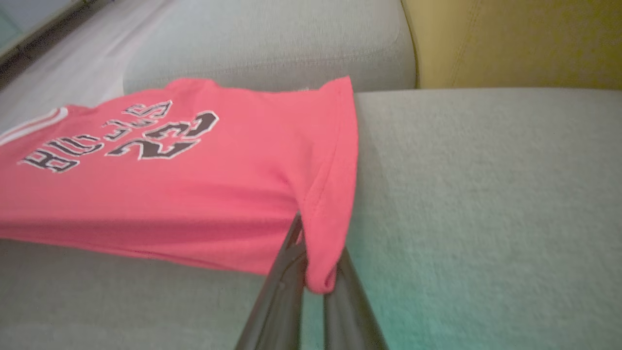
Query: What is the distance between the camera and the garment near <170, 185>?
Result: Estimated at 16.8 cm.
Query: I'm checking: the spot at <95, 319> further than 30 cm from the camera?
Result: No
Query: Give me the range from the camera to the spot at <371, 18>.
Result: The camera is 38.8 cm from the spot at <371, 18>.
